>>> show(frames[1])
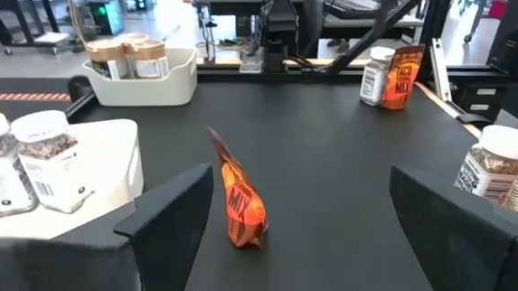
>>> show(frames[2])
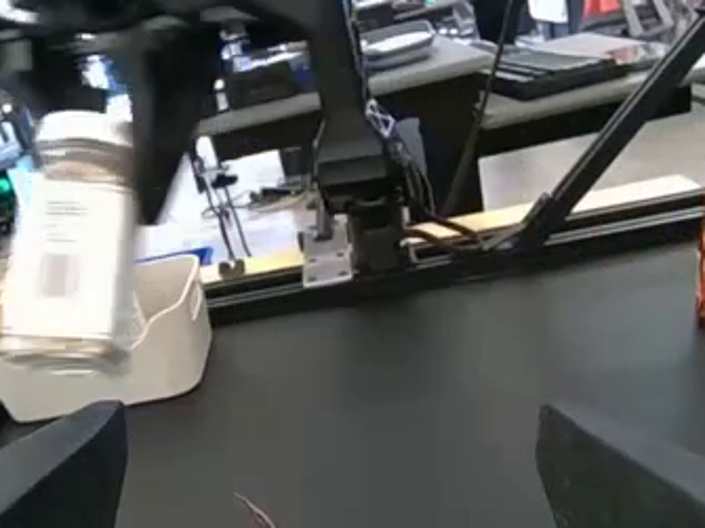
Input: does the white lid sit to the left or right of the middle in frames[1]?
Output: Right
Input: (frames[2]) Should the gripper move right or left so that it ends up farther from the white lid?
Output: Right
